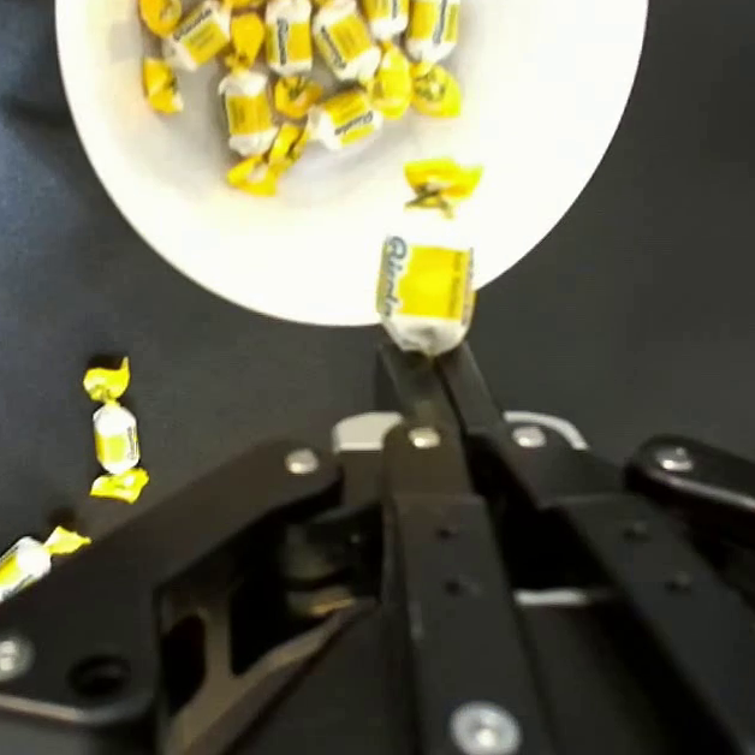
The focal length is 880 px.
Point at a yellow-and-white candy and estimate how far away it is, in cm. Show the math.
Pixel: (340, 31)
Endpoints: (327, 4), (364, 82)
Size in the image = √((364 − 327)² + (82 − 4)²) = 86 px
True size ≈ 2.7 cm
Distance from the camera = focal length × true size / size in the image = 880 × 2.7 / 86 = 27.6 cm
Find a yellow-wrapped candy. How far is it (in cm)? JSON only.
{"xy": [164, 97], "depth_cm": 27.6}
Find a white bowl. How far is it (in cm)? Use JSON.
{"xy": [281, 254], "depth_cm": 27.4}
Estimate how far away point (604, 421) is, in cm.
40.7
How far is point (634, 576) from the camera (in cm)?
9.1
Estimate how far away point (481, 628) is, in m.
0.082
